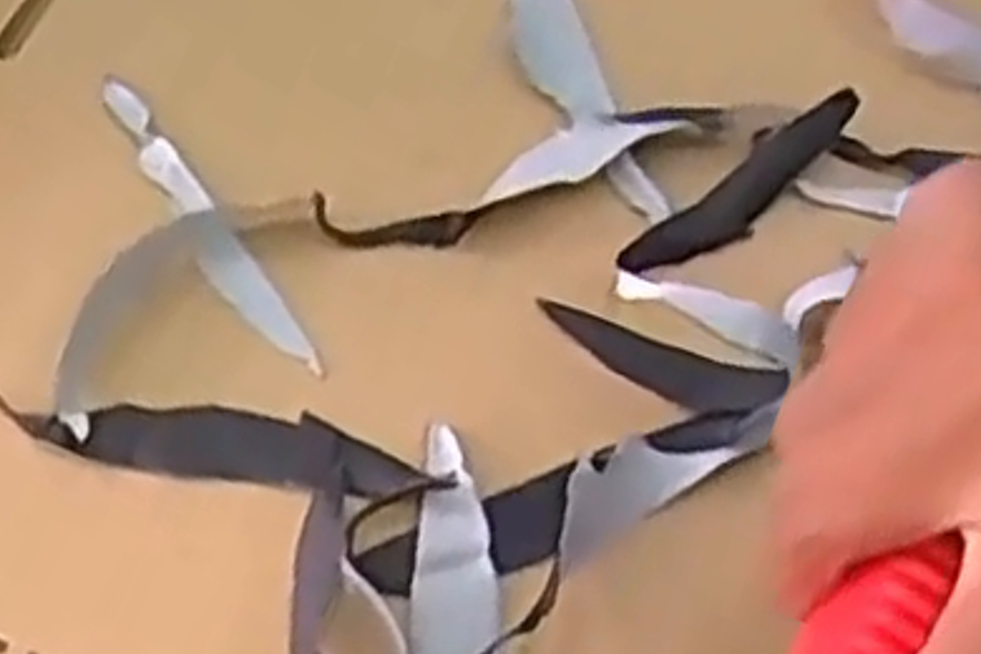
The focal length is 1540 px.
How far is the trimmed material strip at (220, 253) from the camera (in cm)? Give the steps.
Edges: (115, 79), (315, 375)
Physical size ≈ 8.2 cm
Size in pixels = √((315 − 115)² + (375 − 79)²) = 357 px
Depth = focal length × physical size ÷ size in pixels = 1540 × 8.2 ÷ 357 = 35.4 cm
